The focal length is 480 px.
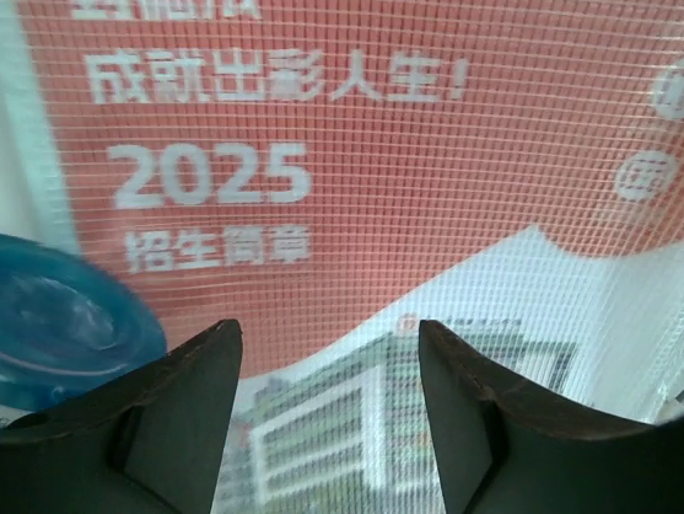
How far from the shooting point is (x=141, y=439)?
0.255 ft

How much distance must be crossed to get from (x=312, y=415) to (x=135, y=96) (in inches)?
5.10

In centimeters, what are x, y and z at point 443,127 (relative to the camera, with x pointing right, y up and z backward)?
(3.2, 4.1, -15.3)

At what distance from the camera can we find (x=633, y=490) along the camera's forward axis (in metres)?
0.04

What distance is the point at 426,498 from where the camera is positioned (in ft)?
0.69

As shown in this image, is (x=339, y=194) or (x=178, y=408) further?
(x=339, y=194)

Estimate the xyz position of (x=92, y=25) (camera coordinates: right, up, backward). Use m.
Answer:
(-0.066, 0.061, -0.129)

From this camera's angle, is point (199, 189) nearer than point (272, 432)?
Yes

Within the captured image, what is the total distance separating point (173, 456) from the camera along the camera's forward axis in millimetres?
92

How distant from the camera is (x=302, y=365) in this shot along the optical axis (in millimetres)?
185

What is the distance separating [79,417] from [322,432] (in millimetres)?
130

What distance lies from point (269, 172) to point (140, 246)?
0.05m

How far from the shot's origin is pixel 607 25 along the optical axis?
147mm

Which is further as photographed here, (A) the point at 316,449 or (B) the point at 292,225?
(A) the point at 316,449

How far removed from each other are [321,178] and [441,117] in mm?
42

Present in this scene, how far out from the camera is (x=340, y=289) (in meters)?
0.17

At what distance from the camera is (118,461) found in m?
0.07
